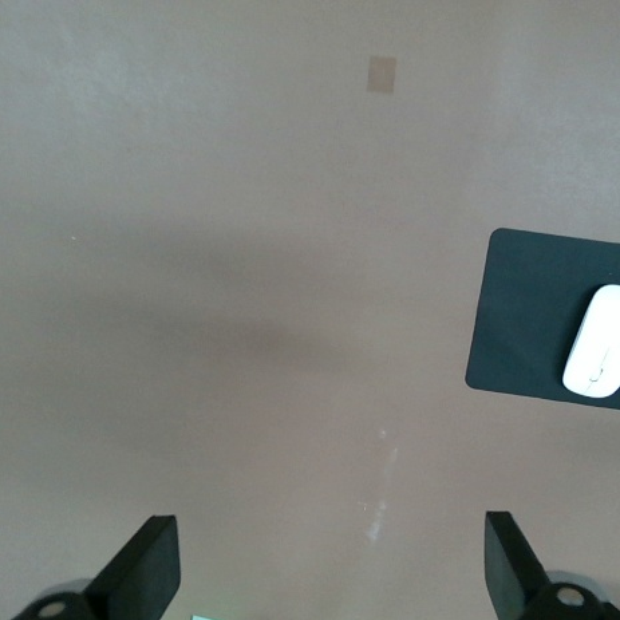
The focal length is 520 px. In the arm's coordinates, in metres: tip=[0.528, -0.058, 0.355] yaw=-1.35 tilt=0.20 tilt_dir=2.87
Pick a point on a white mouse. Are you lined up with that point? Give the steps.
White mouse: pixel (611, 334)
Going straight down, the gripper lands at: (391, 295)
Offset right in the image: about 0.206 m
Offset up in the image: about -0.032 m
Image right, in the arm's axes = (cos(yaw), sin(yaw)) = (cos(-1.35), sin(-1.35)) = (0.219, -0.976)
Image up, in the arm's axes = (-sin(yaw), cos(yaw)) = (0.976, 0.219)
Move = offset right * image right + offset up * image up = 0.206 * (0.219, -0.976) + (-0.032) * (0.976, 0.219) = (0.014, -0.208) m
New position = tip + move = (0.528, -0.058) + (0.014, -0.208) = (0.542, -0.266) m
Distance to move = sqrt(0.014^2 + (-0.208)^2) = 0.208 m
Lined up (within 0.02 m)? 0.208 >= 0.02, so no
